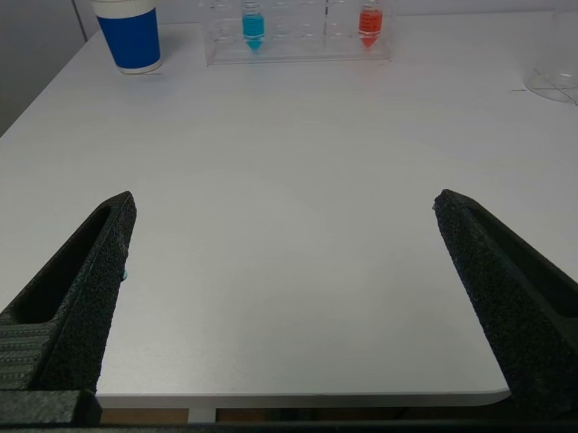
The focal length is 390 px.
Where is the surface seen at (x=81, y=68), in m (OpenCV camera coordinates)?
(-0.279, -0.199, 0.497)

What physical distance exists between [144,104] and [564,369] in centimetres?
43.8

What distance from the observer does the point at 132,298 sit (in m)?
0.24

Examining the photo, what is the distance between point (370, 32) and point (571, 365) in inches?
19.34

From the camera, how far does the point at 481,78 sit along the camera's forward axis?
46.4 centimetres

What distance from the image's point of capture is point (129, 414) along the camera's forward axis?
0.691 feet

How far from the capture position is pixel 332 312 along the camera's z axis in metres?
0.24

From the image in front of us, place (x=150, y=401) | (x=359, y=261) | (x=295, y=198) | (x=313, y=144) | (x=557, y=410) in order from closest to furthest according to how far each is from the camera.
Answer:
(x=557, y=410) → (x=150, y=401) → (x=359, y=261) → (x=295, y=198) → (x=313, y=144)

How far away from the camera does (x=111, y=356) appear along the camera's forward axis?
217 millimetres

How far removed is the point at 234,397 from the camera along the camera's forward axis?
0.675ft

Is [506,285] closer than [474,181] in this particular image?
Yes

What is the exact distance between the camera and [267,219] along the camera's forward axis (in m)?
0.30

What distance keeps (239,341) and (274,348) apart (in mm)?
21

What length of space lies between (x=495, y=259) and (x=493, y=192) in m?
0.26

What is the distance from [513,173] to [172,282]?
28.8cm

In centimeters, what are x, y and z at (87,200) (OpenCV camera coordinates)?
(-16.8, -1.3, 31.0)

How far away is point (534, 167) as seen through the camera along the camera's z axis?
0.34m

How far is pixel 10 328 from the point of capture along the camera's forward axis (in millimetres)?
68

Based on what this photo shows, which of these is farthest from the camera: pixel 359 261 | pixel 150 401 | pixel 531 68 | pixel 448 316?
pixel 531 68

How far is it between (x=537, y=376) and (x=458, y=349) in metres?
0.16

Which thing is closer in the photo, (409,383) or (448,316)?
(409,383)

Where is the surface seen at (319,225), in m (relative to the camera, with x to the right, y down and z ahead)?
(0.022, 0.006, 0.292)

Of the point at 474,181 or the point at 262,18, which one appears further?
the point at 262,18
